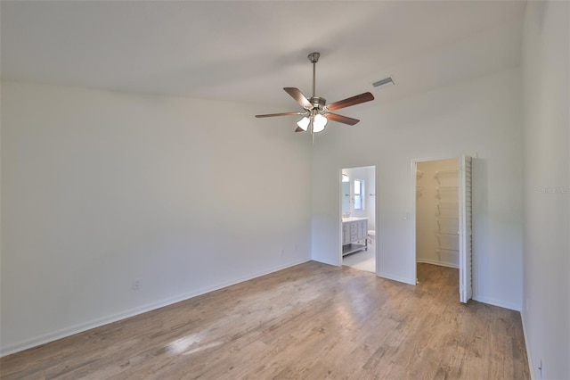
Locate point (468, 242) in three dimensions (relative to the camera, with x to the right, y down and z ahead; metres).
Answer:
(2.47, 0.70, 3.29)

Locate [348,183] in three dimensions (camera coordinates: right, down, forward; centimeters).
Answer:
(219, -23, 843)

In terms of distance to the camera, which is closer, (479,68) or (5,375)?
(5,375)

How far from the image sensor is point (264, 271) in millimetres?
4484

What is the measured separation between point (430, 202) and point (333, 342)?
400 centimetres

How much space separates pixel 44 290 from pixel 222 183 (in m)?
2.29

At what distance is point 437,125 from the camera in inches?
147

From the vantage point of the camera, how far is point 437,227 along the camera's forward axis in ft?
16.8

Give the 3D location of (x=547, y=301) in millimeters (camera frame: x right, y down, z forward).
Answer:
(1557, 658, 1453)

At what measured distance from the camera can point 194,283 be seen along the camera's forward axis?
3564 mm

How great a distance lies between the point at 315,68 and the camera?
295 cm

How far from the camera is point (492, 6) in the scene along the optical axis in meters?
2.04

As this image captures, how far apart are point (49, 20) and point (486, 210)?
485cm

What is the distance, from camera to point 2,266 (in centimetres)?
227

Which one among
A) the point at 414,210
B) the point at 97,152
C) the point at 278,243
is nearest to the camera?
the point at 97,152

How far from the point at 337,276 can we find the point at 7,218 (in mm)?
4308

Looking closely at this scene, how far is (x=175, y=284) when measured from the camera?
11.1ft

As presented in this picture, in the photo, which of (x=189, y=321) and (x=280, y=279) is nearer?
(x=189, y=321)

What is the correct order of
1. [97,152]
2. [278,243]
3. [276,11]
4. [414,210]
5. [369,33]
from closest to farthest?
[276,11], [369,33], [97,152], [414,210], [278,243]

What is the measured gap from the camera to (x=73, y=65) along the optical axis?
2213 mm

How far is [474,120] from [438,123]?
44 centimetres

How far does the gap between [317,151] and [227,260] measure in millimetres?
2899
